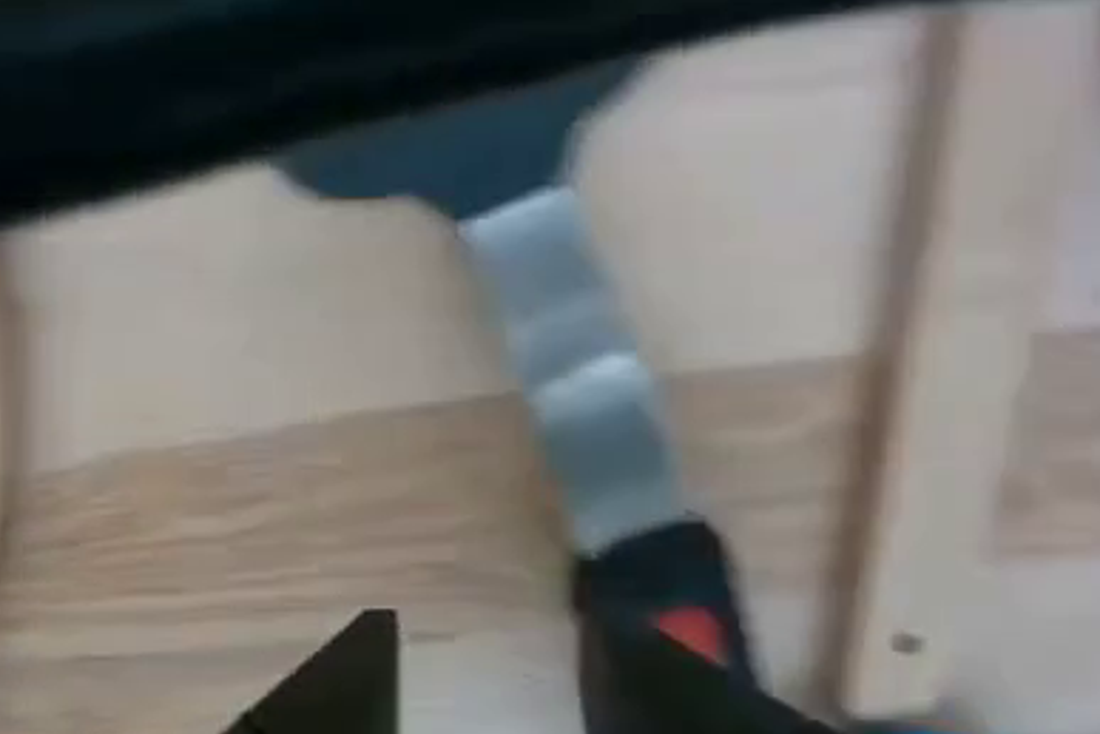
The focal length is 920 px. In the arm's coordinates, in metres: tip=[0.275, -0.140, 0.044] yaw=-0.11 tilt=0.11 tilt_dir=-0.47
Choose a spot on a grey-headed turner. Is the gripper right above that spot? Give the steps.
Grey-headed turner: at (558, 368)
Spot straight below the gripper: (440, 475)
Gap right in the picture ≈ 0.014 m
Gap up in the picture ≈ 0.024 m
Picture right, in the arm's axes = (cos(yaw), sin(yaw)) = (cos(-0.11), sin(-0.11)) = (0.994, -0.110)
Picture up, in the arm's axes = (-sin(yaw), cos(yaw)) = (0.110, 0.994)
Move = gap right * picture right + gap up * picture up = 0.014 * (0.994, -0.110) + 0.024 * (0.110, 0.994) = (0.017, 0.022) m
Target = tip + move = (0.275, -0.140) + (0.017, 0.022) = (0.292, -0.118) m
Distance to move = sqrt(0.017^2 + 0.022^2) = 0.028 m
Lined up (within 0.02 m)? 0.028 >= 0.02, so no
